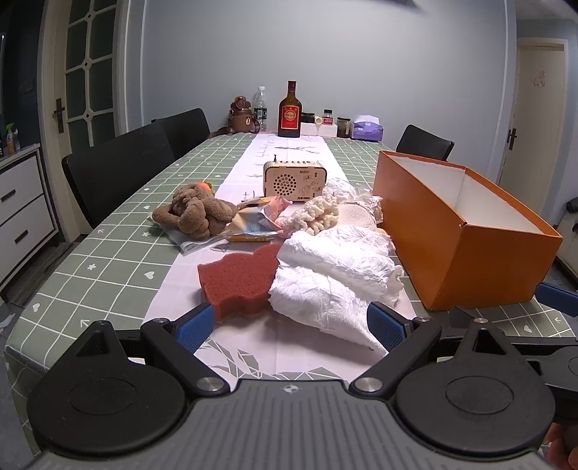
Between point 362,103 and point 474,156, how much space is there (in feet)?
2.56

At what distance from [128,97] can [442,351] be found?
159.5cm

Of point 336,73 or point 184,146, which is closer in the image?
point 184,146

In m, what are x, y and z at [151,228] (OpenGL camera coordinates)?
(-0.224, 0.021, -0.398)

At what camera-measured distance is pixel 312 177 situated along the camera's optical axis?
48.7cm

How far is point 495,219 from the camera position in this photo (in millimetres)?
389

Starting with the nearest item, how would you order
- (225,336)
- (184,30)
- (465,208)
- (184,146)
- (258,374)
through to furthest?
(258,374) → (225,336) → (465,208) → (184,146) → (184,30)

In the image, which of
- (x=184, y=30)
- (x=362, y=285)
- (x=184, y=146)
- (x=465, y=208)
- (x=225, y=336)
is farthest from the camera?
(x=184, y=30)

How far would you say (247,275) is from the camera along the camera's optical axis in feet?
0.88

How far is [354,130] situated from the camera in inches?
46.05

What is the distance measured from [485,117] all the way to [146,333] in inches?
70.12

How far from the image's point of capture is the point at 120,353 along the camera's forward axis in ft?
0.23

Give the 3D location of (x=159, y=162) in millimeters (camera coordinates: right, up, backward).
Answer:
(-362, 220, -664)

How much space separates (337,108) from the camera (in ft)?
3.91

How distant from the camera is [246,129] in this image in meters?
1.16

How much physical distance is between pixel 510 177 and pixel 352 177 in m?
2.67

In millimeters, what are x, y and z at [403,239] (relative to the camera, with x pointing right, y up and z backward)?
(161, 3, -363)

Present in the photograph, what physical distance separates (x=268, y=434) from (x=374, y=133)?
1.30m

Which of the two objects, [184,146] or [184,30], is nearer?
[184,146]

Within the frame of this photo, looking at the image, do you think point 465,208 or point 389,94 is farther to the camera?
point 389,94

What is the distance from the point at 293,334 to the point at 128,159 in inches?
22.17

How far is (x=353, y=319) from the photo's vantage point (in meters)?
0.23

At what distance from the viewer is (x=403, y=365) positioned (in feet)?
0.22
